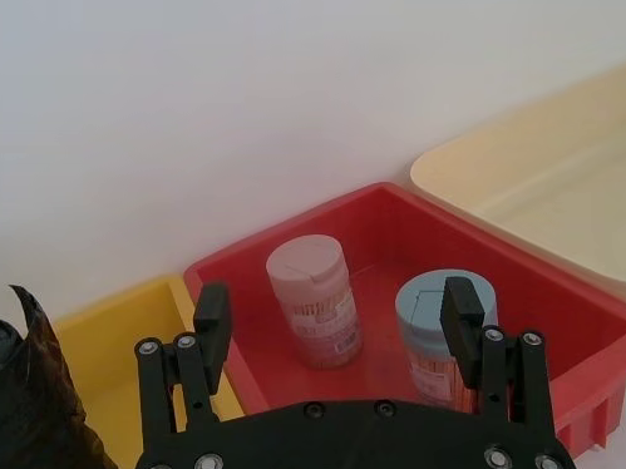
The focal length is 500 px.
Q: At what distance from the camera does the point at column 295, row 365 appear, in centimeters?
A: 34.5
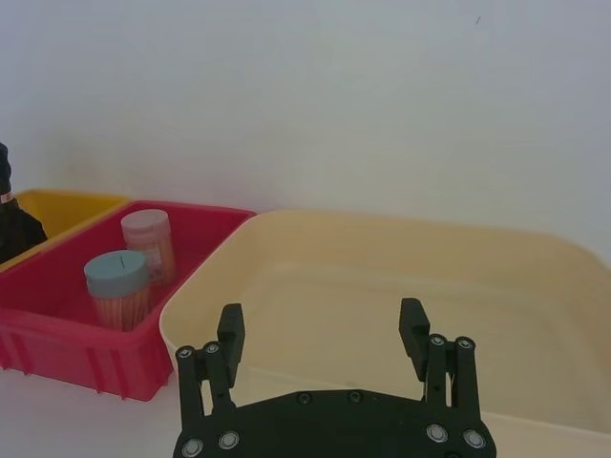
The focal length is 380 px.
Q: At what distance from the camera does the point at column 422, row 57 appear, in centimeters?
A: 35.9
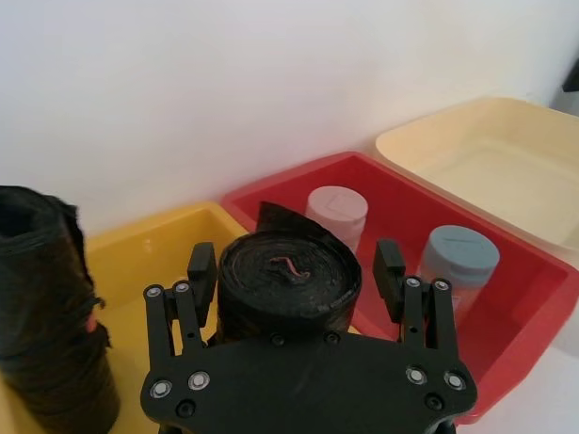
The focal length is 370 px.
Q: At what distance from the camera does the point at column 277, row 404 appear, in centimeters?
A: 10.6
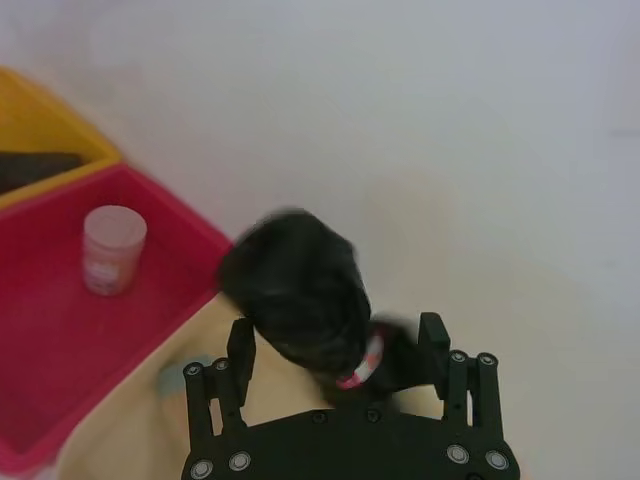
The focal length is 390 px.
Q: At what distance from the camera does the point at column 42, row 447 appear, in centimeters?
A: 23.2
